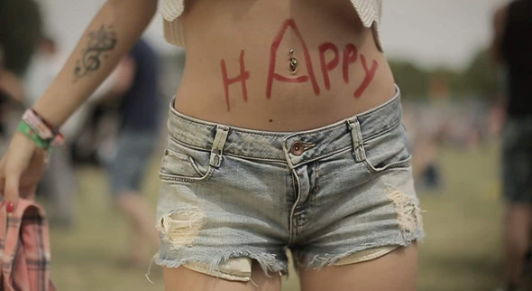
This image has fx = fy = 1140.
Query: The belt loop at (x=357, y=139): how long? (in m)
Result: 0.06
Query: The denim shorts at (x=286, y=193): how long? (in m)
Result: 0.35
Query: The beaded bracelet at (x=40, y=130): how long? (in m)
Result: 0.07
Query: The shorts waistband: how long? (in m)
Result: 0.31
